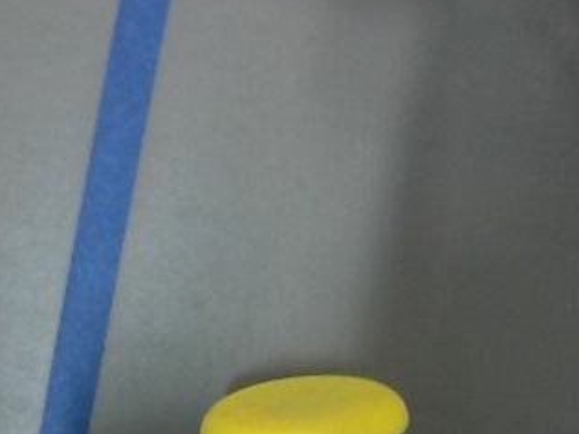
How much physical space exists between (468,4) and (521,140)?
0.030m

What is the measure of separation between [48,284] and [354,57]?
79 mm

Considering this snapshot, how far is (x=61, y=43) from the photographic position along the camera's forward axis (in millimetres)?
177

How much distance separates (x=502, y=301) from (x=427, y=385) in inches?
0.94

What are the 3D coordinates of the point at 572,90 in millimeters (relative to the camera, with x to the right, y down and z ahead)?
(58, -26, 180)

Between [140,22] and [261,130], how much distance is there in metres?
0.033

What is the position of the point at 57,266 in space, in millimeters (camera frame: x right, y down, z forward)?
(-48, 10, 176)

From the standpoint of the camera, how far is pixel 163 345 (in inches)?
6.96

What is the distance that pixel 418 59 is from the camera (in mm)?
179

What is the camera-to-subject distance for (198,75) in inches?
7.01

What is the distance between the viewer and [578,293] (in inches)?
7.06

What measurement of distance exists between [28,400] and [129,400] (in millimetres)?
21

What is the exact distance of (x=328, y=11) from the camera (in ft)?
0.587

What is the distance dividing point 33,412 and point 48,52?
0.075 metres

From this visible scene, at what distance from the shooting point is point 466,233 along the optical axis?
179mm

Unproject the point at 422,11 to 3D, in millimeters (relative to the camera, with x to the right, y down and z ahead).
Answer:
(27, -42, 180)

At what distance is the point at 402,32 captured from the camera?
179 mm

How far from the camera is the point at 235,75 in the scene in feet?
0.585
